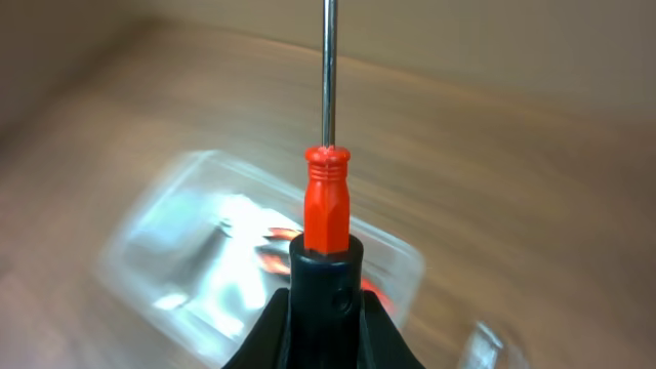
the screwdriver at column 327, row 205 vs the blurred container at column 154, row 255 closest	the screwdriver
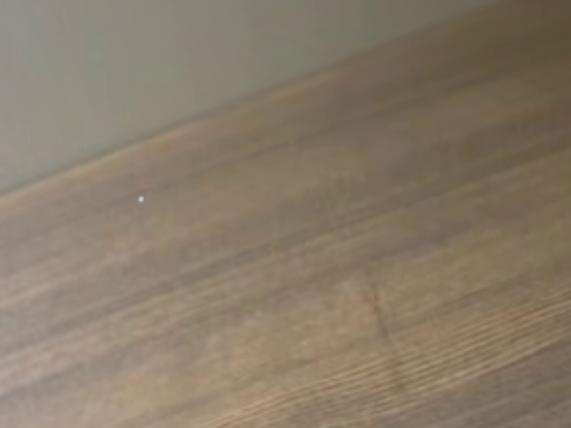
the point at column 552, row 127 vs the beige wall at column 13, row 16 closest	the point at column 552, row 127
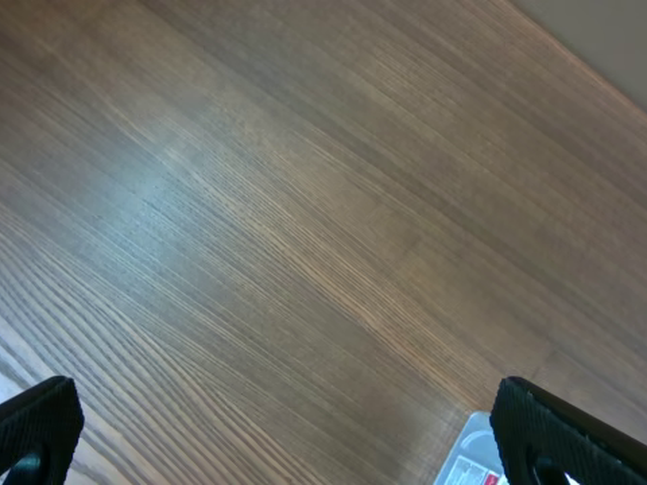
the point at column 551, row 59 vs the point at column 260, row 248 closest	the point at column 260, row 248
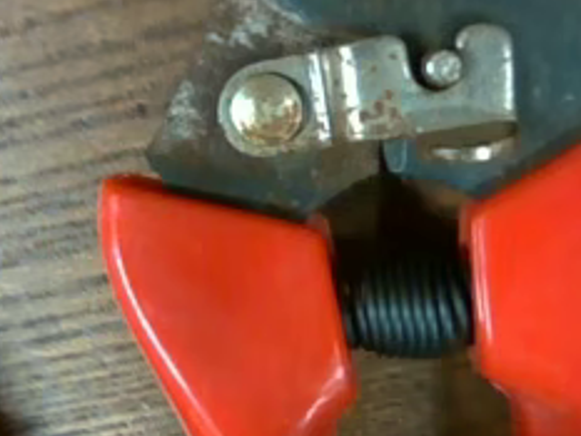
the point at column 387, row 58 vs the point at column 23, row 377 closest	the point at column 387, row 58
